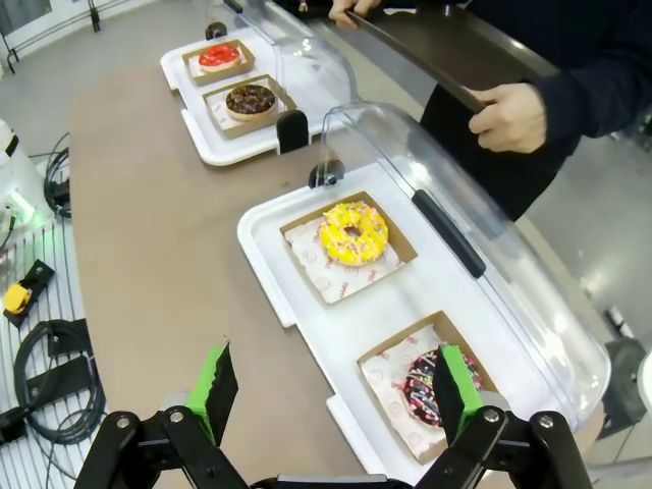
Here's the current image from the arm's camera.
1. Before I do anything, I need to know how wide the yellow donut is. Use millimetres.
91 millimeters
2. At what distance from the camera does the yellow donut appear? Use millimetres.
510 millimeters
